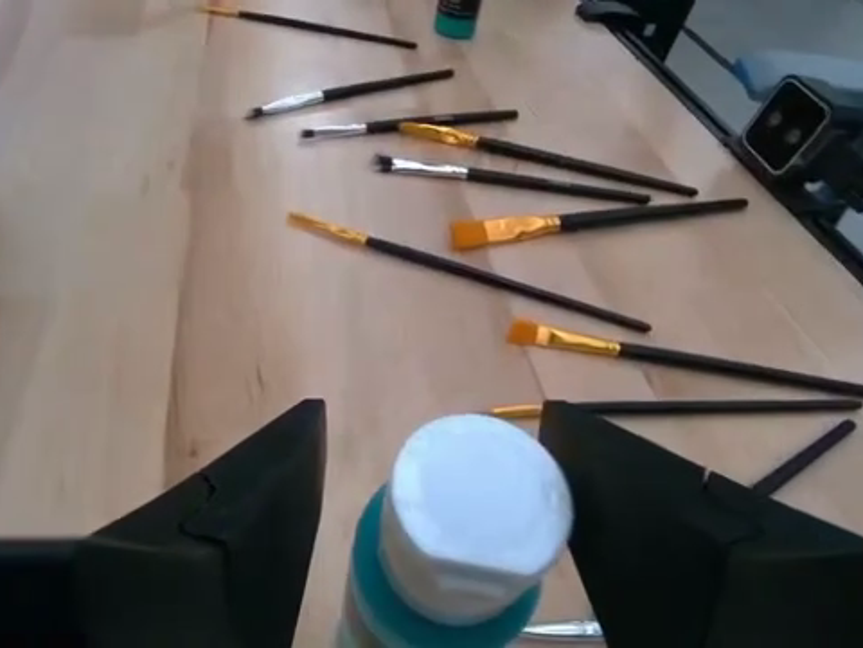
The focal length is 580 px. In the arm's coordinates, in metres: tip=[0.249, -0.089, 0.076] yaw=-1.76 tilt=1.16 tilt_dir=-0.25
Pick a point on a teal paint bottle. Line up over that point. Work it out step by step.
Teal paint bottle: at (464, 521)
Spot straight below the gripper: (383, 603)
Error right in the picture ≈ 0.000 m
Error up in the picture ≈ -0.026 m, ignoring height (the point only appears above the landing spot because of the viewpoint)
Picture right, in the arm's axes = (cos(yaw), sin(yaw)) = (cos(-1.76), sin(-1.76)) = (-0.188, -0.982)
Picture up, in the arm's axes = (-sin(yaw), cos(yaw)) = (0.982, -0.188)
Move = error right × picture right + error up × picture up = 0.000 × (-0.188, -0.982) + (-0.026) × (0.982, -0.188) = (-0.026, 0.005) m
Goal = tip + move = (0.249, -0.089) + (-0.026, 0.005) = (0.223, -0.084) m
Distance to move = √((-0.026)² + 0.005²) = 0.026 m
Lined up to begin with (within 0.02 m)? 0.026 ≥ 0.02, so no
